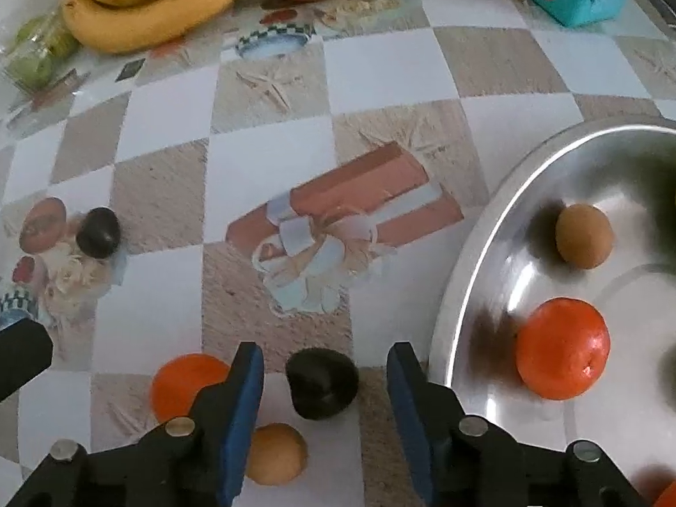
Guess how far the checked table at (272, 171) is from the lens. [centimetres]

18.7

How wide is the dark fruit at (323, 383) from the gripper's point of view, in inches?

1.0

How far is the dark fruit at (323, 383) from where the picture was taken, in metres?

0.131

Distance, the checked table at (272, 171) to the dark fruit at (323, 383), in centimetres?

10.5

